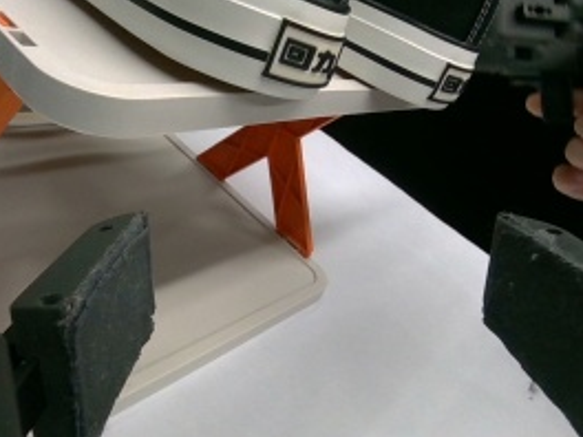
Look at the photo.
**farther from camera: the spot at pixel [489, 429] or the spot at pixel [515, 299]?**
the spot at pixel [489, 429]

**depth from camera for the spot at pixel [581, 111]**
around 10.7 inches

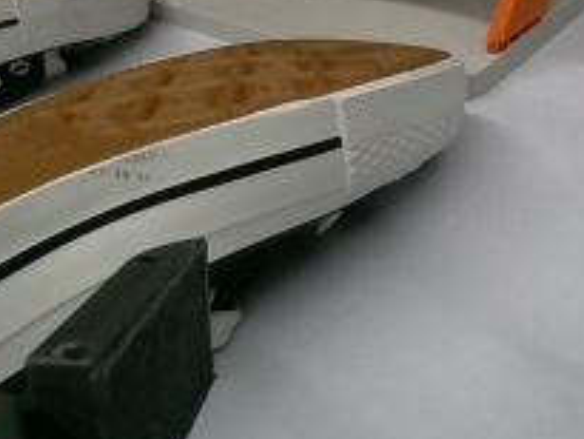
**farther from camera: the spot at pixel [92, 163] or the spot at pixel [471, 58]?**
the spot at pixel [471, 58]

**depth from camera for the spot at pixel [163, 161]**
around 5.8 inches

